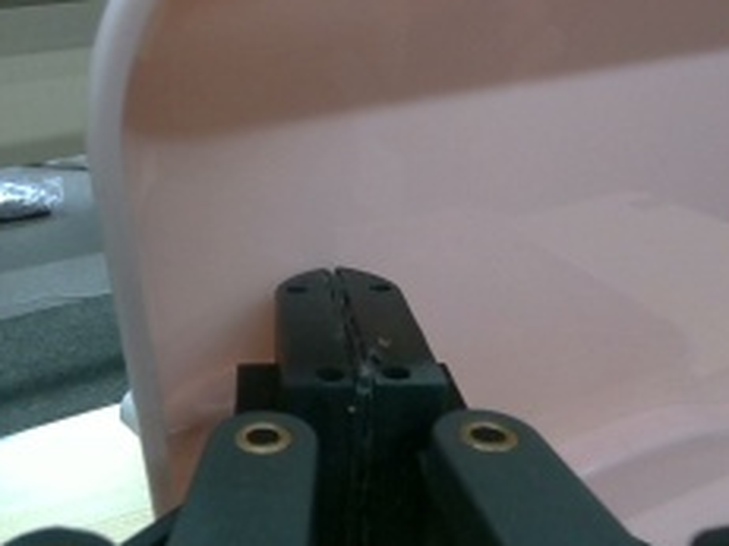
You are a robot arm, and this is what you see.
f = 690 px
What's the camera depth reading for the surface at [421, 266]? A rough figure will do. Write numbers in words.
one hundred fifty-eight millimetres
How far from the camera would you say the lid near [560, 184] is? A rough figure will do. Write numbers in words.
one hundred seventy-one millimetres
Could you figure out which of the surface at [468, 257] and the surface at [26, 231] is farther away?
the surface at [26, 231]
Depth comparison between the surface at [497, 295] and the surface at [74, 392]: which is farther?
the surface at [74, 392]
